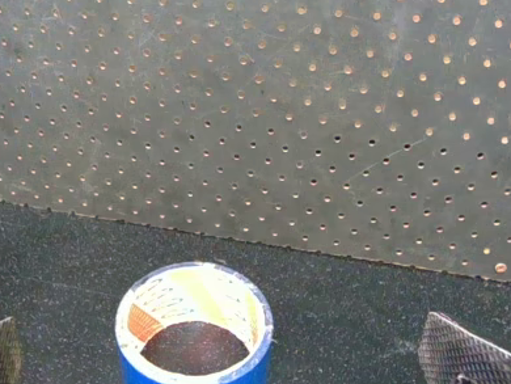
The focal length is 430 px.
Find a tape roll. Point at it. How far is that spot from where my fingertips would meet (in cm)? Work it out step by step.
Where the fingertips would meet: at (223, 322), depth ≈ 9.9 cm
Tape roll: at (193, 291), depth ≈ 28.9 cm
Ahead = object depth - fingertip depth = 28.9 - 9.9 = 19.0 cm
Right of the fingertips ≈ -1.9 cm
Down from the fingertips ≈ 3.8 cm
Straight-line distance = √(ahead² + right² + down²) = √(19.0² + (-1.9)² + 3.8²) = 19.5 cm
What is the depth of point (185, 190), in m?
0.380
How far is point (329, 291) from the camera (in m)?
0.332
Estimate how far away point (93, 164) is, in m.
0.391
